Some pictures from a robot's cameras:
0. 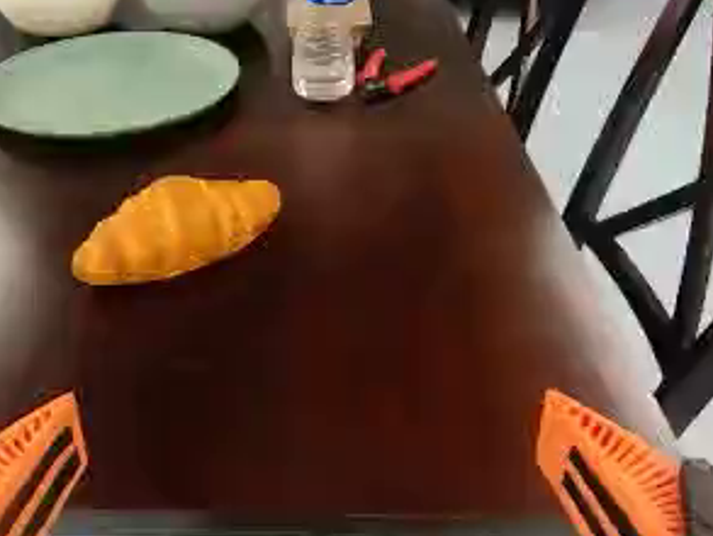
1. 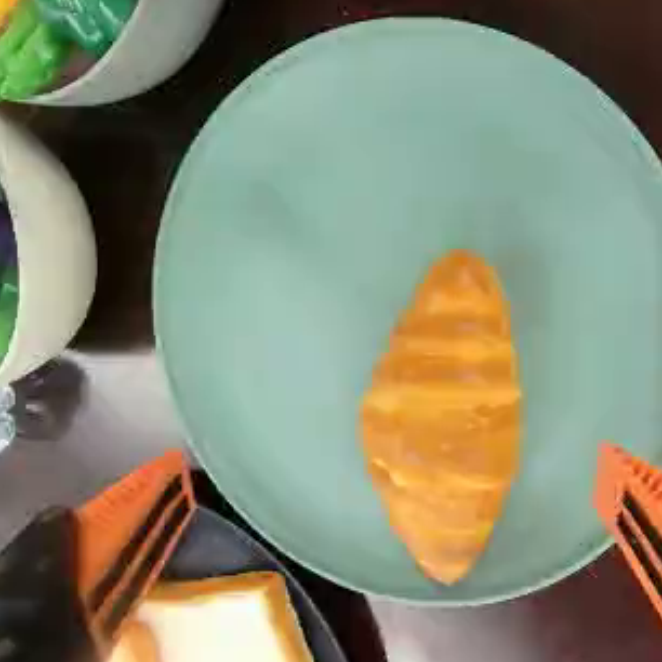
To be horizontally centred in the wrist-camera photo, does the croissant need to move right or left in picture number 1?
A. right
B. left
B
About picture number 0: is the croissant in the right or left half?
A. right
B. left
B
